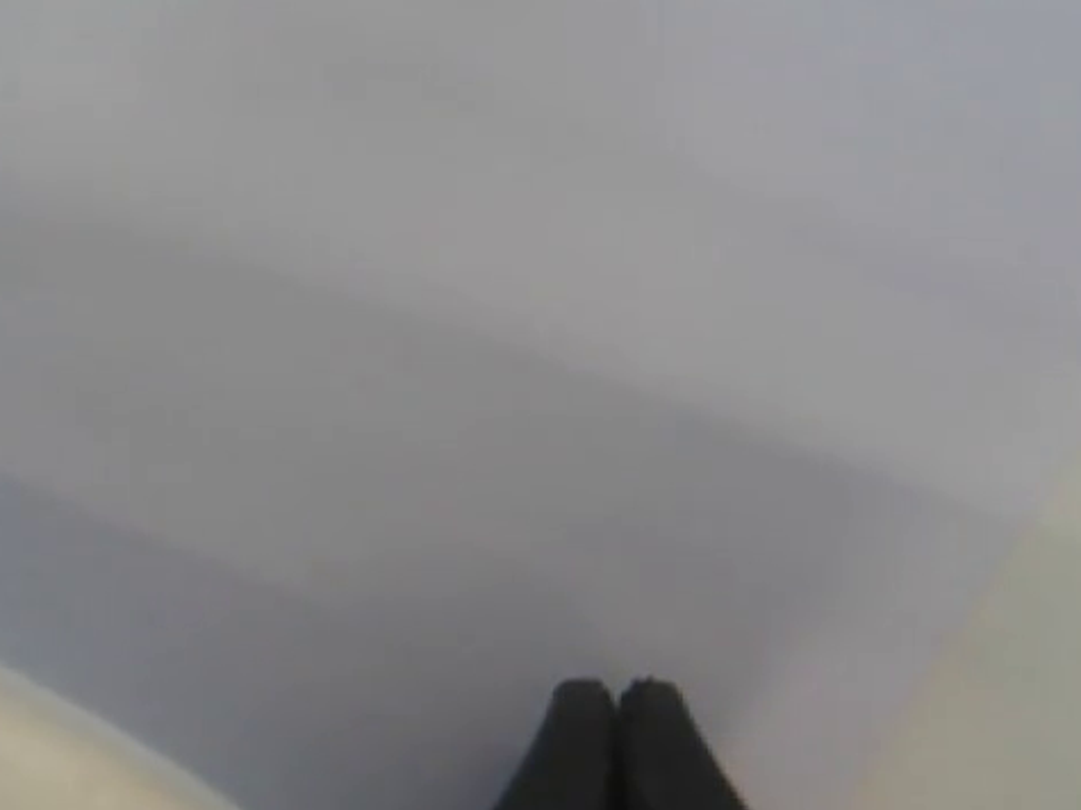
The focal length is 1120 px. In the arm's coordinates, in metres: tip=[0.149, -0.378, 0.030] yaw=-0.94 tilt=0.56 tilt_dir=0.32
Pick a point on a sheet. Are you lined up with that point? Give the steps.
Sheet: pixel (558, 315)
Going straight down, the gripper lands at: (593, 756)
Offset right in the picture ≈ -0.005 m
Offset up in the picture ≈ 0.054 m
Picture right, in the arm's axes = (cos(yaw), sin(yaw)) = (cos(-0.94), sin(-0.94)) = (0.590, -0.808)
Picture up, in the arm's axes = (-sin(yaw), cos(yaw)) = (0.808, 0.590)
Move = offset right × picture right + offset up × picture up = -0.005 × (0.590, -0.808) + 0.054 × (0.808, 0.590) = (0.041, 0.036) m
Target = tip + move = (0.149, -0.378) + (0.041, 0.036) = (0.190, -0.342) m
Distance to move = √(0.041² + 0.036²) = 0.055 m
Lined up (within 0.02 m)? 0.055 ≥ 0.02, so no
